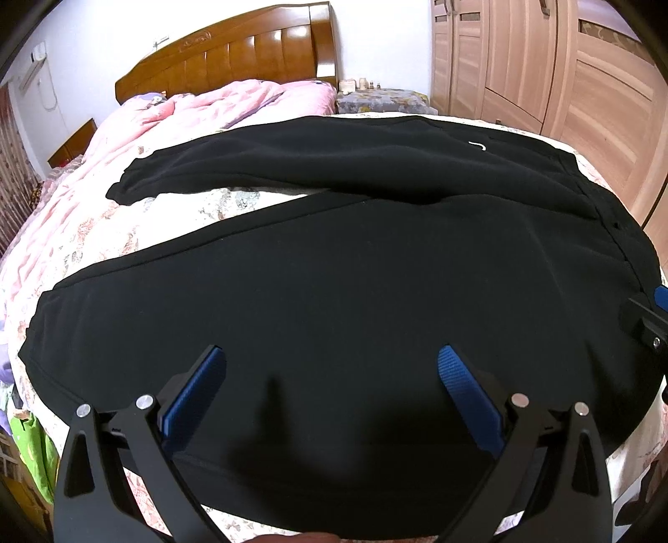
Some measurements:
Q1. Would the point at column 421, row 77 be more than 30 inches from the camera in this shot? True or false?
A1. true

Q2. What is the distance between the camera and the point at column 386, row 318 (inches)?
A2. 5.9 inches

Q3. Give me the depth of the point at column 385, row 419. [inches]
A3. 4.5 inches

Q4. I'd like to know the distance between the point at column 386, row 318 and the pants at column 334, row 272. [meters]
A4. 0.049 meters

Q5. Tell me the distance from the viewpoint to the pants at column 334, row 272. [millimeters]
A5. 176 millimeters

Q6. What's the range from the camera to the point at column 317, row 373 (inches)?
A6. 5.3 inches

